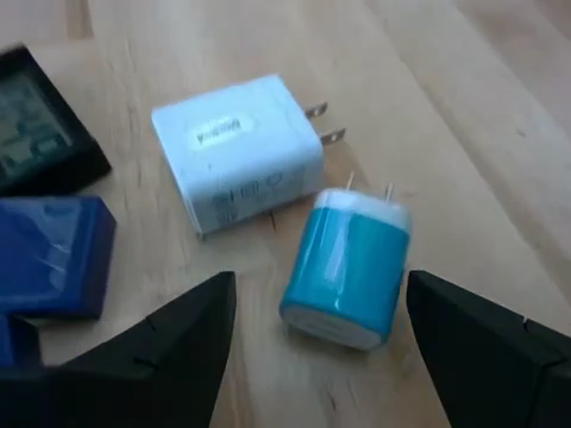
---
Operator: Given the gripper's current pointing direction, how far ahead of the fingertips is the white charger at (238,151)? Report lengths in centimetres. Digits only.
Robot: 1.1
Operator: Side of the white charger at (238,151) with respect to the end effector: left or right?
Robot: left
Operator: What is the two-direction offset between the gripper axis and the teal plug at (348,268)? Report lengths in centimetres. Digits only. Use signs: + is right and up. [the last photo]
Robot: [0.4, 1.3]
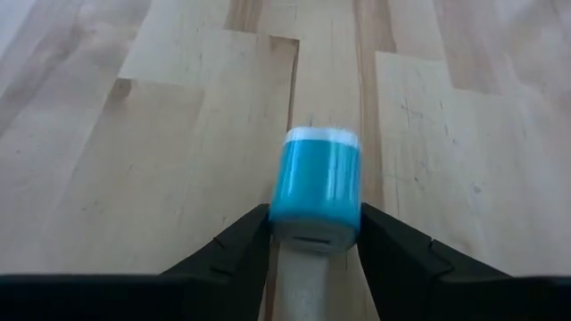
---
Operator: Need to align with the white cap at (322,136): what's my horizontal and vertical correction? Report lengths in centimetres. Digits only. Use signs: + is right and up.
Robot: [0.1, 3.1]
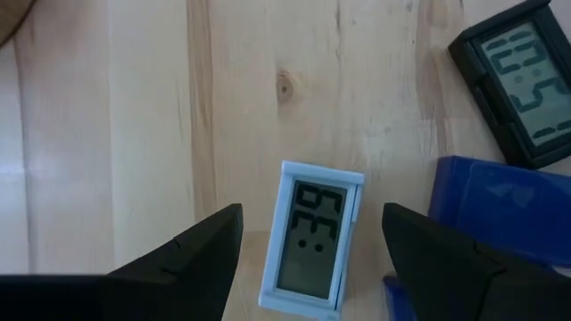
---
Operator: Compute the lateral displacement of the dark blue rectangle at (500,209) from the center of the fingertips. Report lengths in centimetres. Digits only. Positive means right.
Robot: 6.9
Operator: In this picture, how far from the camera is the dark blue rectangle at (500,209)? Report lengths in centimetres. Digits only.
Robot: 10.6
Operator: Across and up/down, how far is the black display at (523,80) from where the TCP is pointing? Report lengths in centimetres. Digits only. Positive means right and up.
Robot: [8.0, 4.8]
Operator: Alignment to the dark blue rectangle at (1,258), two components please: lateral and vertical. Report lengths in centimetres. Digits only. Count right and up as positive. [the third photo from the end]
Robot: [-8.6, 1.1]
